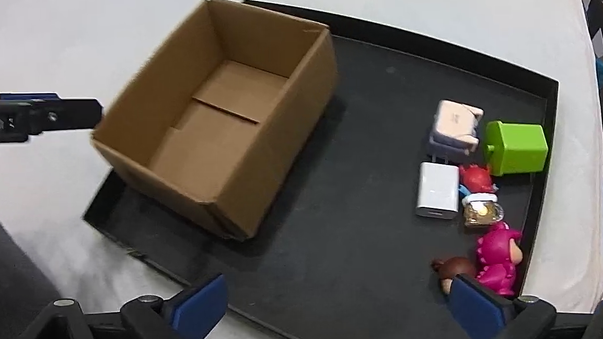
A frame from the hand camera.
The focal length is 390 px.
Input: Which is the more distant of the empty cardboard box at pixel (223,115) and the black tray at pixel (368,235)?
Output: the empty cardboard box
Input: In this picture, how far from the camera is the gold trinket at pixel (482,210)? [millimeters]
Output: 333 millimeters
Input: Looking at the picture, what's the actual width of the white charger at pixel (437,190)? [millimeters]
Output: 39 millimeters
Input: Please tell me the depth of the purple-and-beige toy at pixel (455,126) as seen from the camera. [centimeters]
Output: 34.9 centimeters
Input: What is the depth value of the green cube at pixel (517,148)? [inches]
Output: 12.9 inches
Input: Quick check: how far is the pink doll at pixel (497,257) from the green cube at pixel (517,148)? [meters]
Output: 0.102 meters
